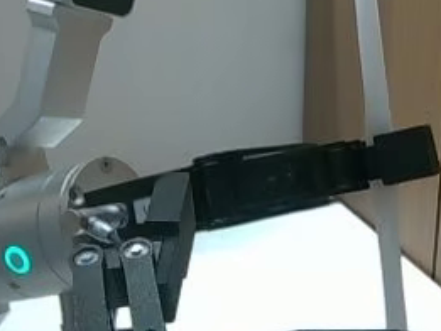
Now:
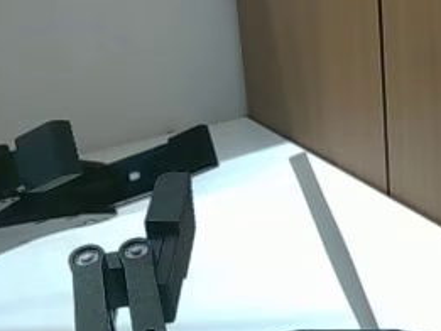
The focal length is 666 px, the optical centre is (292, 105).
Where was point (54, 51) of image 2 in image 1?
[119, 80]
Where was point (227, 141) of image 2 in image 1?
hidden
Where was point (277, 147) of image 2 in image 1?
[325, 206]
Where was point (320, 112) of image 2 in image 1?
hidden
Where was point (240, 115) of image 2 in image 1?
hidden
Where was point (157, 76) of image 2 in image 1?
[216, 117]
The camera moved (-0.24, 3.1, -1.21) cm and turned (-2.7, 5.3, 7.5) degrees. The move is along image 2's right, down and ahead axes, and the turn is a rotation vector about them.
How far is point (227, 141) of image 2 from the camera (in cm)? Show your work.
In image 1: hidden, so can't triangulate
Depth by eye ≈ 86.0 cm
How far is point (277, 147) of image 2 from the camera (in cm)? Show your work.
In image 1: (325, 206)
Lens distortion: small
With the camera's turn undone = (325, 206) rotated by (2.7, -5.3, -7.5) degrees = (274, 173)
Shift in y = 173 − 147 = 26 px
Pixels from centre = 173 − 105 = 68 px
Depth = (focal length × move down − pixels from centre × move ahead) ÷ shift = (666 × 3.1 − 68 × (-1.21)) ÷ 26 = (2064.6 − (-82.28)) ÷ 26 = 2146.88 ÷ 26 = 82.6 cm
